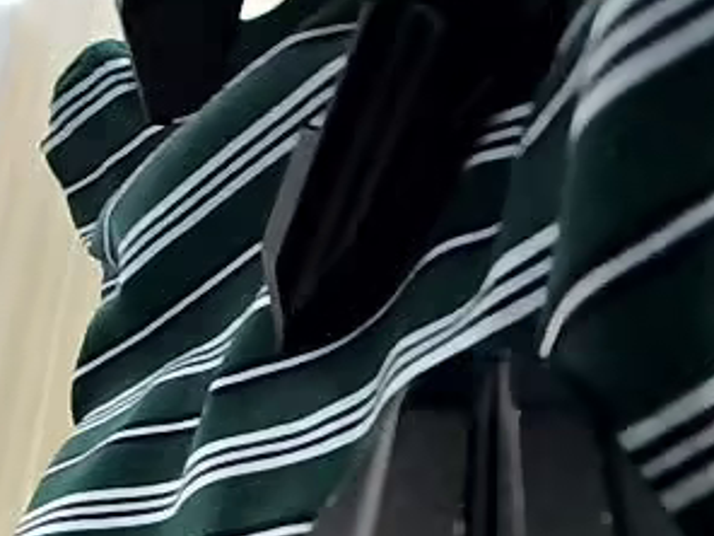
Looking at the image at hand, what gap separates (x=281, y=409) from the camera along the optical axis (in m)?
0.141

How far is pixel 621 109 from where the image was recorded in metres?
0.083

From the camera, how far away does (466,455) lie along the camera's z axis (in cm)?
6.8

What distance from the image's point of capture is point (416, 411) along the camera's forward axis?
0.075 meters

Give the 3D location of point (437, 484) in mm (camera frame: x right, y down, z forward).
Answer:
(7, 20, 65)

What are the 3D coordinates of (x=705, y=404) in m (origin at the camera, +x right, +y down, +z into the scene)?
(0.037, 0.015, 0.073)

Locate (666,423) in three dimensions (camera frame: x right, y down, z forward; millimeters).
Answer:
(34, 17, 75)

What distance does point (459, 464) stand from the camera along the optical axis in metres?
0.067

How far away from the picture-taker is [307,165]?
16.2 centimetres

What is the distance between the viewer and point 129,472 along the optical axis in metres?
0.183

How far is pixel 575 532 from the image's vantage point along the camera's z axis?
58mm

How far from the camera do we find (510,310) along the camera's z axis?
0.336 feet
